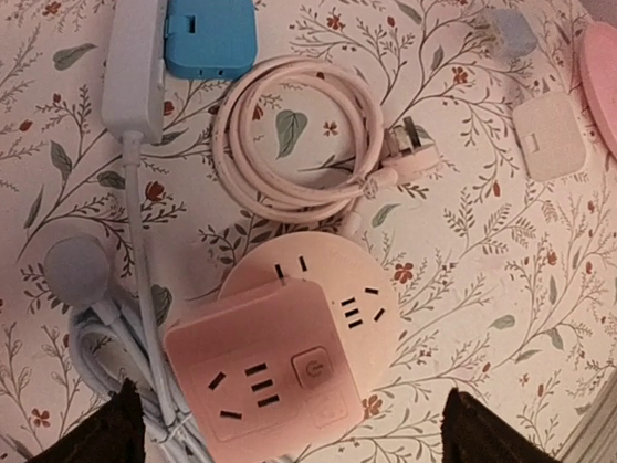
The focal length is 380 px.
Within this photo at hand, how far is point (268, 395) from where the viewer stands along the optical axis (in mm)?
122

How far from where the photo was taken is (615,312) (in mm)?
283

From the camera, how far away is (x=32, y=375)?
17.5cm

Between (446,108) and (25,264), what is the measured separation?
0.995 ft

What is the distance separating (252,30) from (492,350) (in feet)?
0.897

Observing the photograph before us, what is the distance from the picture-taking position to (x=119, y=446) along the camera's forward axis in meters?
0.076

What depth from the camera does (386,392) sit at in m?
0.223

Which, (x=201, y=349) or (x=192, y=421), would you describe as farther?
(x=192, y=421)

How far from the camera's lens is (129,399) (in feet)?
0.281

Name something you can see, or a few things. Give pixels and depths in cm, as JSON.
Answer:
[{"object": "blue adapter", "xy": [208, 34], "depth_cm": 20.3}, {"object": "grey power strip", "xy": [135, 55], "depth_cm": 16.8}, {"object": "pink cube plug", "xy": [269, 381], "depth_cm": 12.3}, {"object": "round pink socket", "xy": [357, 282], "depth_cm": 19.6}]

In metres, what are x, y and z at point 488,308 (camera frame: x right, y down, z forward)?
(0.129, 0.055, 0.246)

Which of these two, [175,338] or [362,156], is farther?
[362,156]

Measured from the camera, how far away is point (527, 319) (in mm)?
254

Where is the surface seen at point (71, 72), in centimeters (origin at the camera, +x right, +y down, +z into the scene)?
(-15.6, -10.6, 20.0)

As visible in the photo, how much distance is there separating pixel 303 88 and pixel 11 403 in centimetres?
28.1

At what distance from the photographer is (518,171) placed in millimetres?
267

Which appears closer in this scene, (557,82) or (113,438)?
(113,438)

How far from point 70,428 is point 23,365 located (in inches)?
1.89
